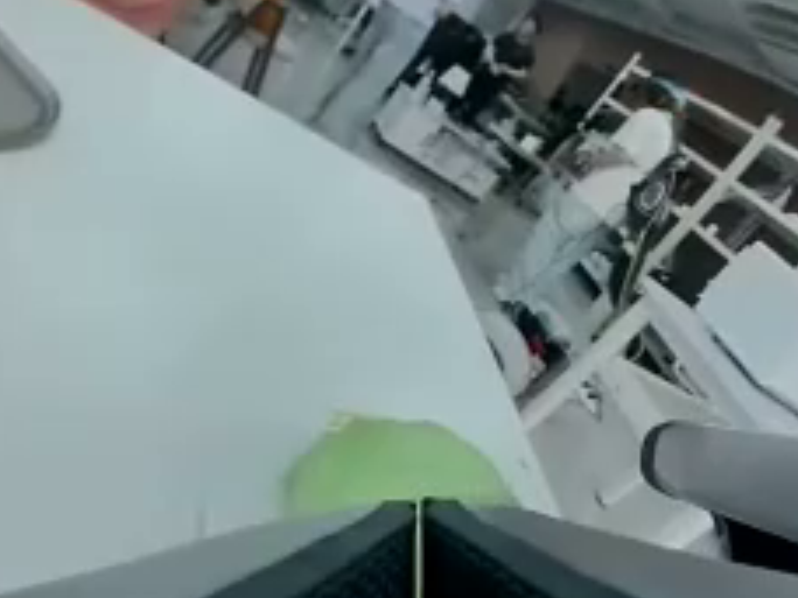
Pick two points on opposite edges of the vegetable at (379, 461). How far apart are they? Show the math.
Real size ≈ 7.4 cm
Edges: (290, 465), (486, 457)
Size in the image = √((486 − 290)² + (465 − 457)²) = 196 px
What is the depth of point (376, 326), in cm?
35.9
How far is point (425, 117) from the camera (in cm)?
378.2
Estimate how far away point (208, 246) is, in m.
0.31
